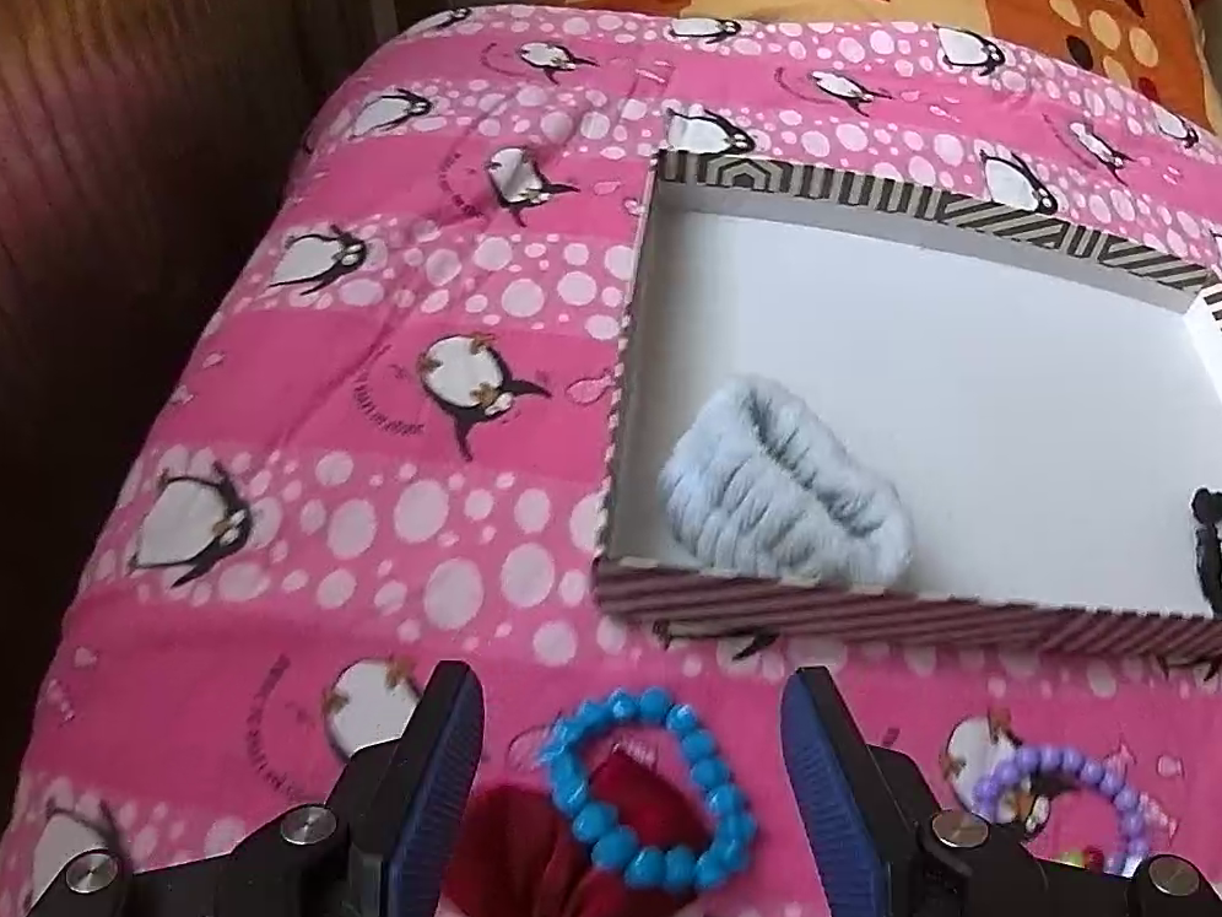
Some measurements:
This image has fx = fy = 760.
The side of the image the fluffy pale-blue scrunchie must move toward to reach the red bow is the left.
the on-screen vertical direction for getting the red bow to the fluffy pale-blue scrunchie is up
